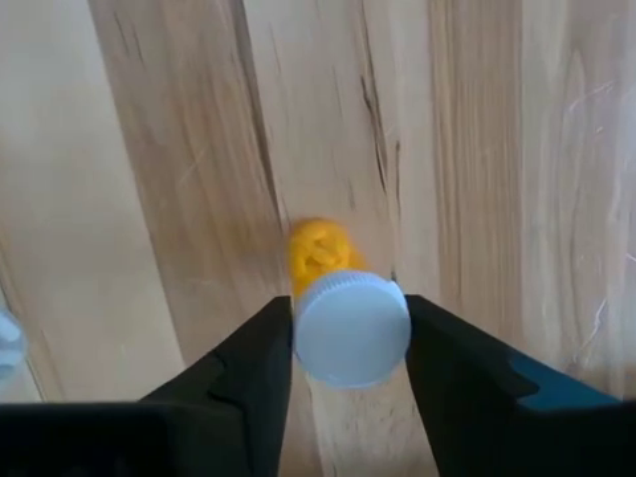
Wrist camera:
From where the picture was taken, the white cap at (353,318) is about 92 millimeters away.
From the image, the width of the white cap at (353,318) is estimated at 25 millimeters.
